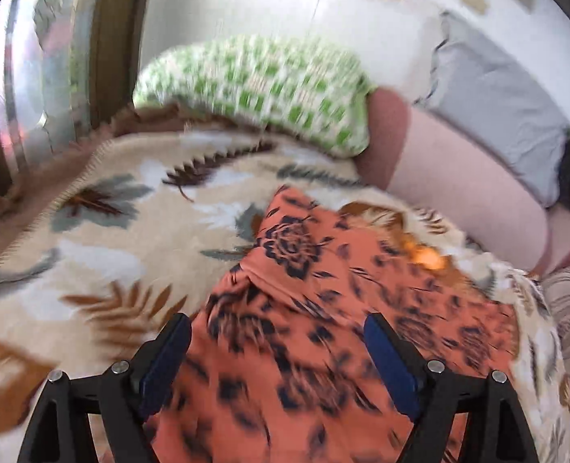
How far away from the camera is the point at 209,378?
0.153m

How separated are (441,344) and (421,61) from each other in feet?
2.575

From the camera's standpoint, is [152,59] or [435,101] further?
[152,59]

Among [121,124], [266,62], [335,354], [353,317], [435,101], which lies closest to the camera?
[335,354]

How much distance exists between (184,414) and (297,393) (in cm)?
8.9

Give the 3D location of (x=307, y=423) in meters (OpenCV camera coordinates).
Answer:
(0.019, 0.147, 0.150)

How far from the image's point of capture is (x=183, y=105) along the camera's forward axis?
41.5 centimetres

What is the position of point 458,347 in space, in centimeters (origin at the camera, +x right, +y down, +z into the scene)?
(22.4, 14.3, 23.5)

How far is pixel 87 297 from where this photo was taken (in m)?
0.171

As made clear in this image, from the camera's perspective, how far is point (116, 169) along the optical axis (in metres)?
0.304

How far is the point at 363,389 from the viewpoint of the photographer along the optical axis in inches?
7.21

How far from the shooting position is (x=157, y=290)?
20.4 centimetres

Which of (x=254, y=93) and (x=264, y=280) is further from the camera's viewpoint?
(x=254, y=93)

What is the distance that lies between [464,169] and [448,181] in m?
0.062

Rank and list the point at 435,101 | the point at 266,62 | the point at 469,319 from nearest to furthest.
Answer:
the point at 469,319, the point at 266,62, the point at 435,101

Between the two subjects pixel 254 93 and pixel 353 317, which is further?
pixel 254 93

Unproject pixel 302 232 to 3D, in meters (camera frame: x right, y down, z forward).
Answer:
(0.020, 0.001, 0.283)

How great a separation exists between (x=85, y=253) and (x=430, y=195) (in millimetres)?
650

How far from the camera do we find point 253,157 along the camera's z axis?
40.2 cm

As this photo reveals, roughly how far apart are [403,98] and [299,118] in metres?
0.372

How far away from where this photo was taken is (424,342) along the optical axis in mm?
228

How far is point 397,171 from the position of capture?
51.3cm

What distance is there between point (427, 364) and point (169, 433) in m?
0.156
